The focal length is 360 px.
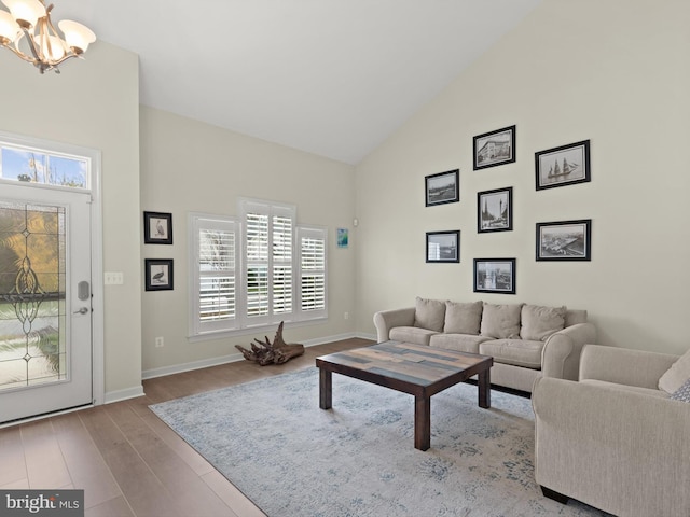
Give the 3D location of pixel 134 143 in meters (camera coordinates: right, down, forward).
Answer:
(-2.11, -1.15, 3.65)

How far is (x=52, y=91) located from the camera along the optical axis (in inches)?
126

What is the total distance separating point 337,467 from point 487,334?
8.72 ft

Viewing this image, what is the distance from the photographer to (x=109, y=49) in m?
3.48

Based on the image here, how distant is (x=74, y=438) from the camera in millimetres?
2738

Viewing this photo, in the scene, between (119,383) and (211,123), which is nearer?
(119,383)

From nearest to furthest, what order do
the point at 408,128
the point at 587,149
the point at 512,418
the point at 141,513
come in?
the point at 141,513, the point at 512,418, the point at 587,149, the point at 408,128

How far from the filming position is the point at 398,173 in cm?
586

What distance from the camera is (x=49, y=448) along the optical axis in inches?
102

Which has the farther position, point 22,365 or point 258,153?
point 258,153

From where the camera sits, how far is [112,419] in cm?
308

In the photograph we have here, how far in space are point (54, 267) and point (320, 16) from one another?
3.48 metres

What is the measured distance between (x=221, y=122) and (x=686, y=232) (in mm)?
5189

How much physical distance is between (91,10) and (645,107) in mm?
5190

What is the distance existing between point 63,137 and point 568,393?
4.29m

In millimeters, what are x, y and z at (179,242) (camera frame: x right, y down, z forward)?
(-2020, -191, 4445)

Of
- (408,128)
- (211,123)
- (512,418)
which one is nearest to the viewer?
(512,418)

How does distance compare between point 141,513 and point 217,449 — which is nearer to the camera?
point 141,513

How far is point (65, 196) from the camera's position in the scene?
10.7ft

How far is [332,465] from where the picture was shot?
92.7 inches

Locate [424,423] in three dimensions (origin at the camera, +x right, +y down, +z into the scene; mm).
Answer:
(551, 1151, 2533)

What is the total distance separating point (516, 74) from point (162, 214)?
15.2 ft

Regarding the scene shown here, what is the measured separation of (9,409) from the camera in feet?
9.81
